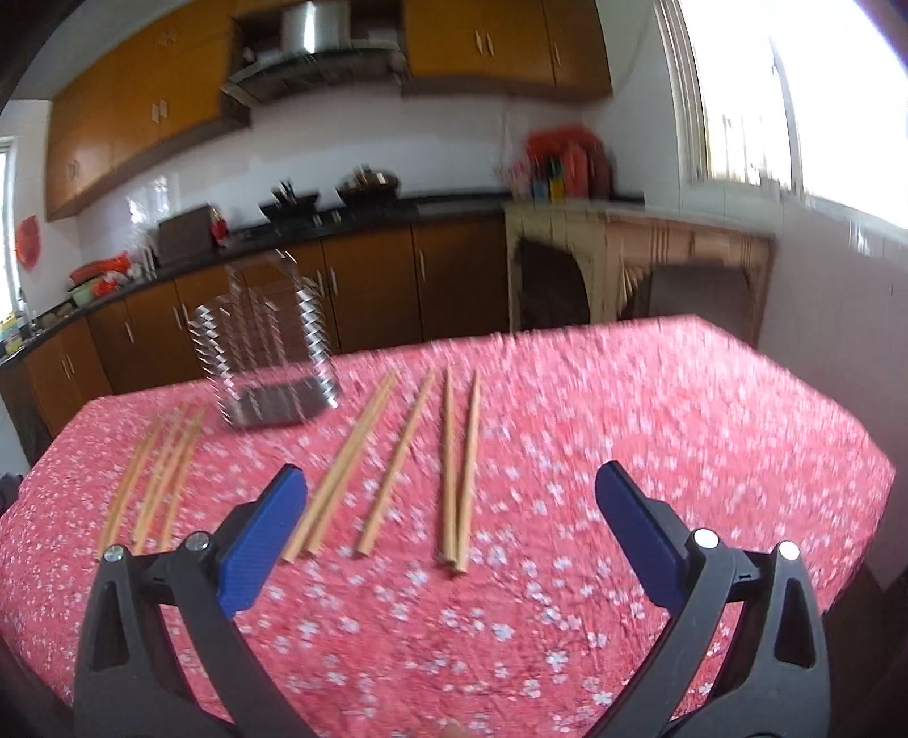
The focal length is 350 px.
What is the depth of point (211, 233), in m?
1.522
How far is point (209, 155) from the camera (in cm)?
135.7
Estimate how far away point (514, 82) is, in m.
1.299
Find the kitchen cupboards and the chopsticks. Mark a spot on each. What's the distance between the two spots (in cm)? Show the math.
Kitchen cupboards: pixel (369, 284), depth ≈ 139.9 cm
Chopsticks: pixel (397, 462), depth ≈ 28.0 cm
Difference across the image ≈ 52.8 cm
Depth difference = 139.9 - 28.0 = 111.9 cm
Straight-line distance = √(difference across the image² + depth difference²) = √(52.8² + 111.9²) = 123.7 cm
